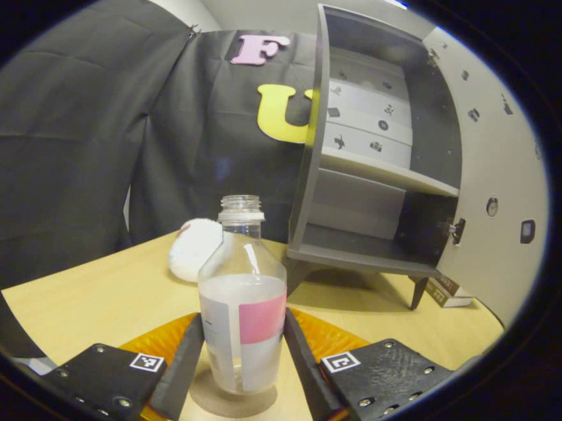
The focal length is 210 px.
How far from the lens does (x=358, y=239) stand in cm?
54.0

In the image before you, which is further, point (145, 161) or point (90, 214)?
point (145, 161)

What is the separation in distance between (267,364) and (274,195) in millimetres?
754

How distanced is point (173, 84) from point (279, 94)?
55.8 centimetres

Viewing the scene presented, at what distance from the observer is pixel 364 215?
61.8 centimetres

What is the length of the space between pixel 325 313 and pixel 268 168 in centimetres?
64.5

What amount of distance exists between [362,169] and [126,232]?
42.38 inches

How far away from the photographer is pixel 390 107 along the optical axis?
0.598 m

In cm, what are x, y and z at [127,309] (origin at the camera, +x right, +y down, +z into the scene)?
(-25.4, 20.1, 23.8)

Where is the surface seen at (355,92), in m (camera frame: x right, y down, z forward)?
(0.300, -0.483, 0.602)

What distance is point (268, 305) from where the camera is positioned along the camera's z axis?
0.107 metres

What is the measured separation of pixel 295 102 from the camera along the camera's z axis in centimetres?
79.1

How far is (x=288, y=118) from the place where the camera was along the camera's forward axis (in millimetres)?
795

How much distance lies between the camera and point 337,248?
16.74 inches

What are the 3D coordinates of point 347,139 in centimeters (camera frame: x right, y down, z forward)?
(23.4, -26.7, 62.7)

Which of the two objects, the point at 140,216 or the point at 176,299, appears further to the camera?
the point at 140,216

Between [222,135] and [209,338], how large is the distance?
87.4 centimetres

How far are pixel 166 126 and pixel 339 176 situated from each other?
81.5 centimetres

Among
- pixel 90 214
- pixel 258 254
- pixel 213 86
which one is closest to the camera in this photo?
pixel 258 254

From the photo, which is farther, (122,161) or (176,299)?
(122,161)

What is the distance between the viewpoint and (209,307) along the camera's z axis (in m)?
0.104

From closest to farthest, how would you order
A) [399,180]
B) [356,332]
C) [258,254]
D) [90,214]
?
1. [258,254]
2. [356,332]
3. [399,180]
4. [90,214]

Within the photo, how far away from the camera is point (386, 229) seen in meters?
0.624
